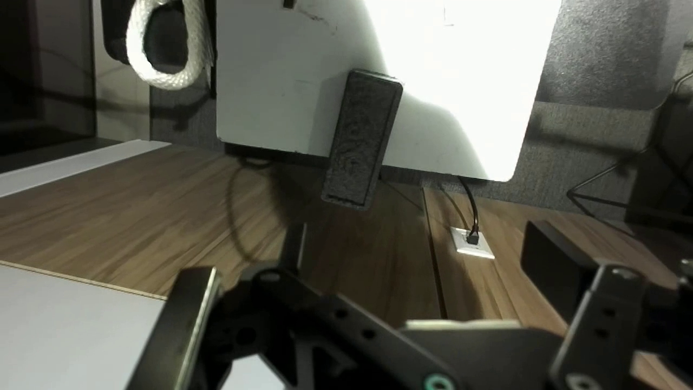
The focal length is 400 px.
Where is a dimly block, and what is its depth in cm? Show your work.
Pixel: (371, 90)
Opposite edges: (343, 205), (377, 74)
Apparent size = √((377 − 343)² + (205 − 74)²) = 135 px
Actual size ≈ 12.9 cm
Distance = focal length × actual size / apparent size = 400 × 12.9 / 135 = 38.2 cm
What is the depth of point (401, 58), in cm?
36.1
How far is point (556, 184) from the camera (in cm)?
136.1
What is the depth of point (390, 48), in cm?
35.9
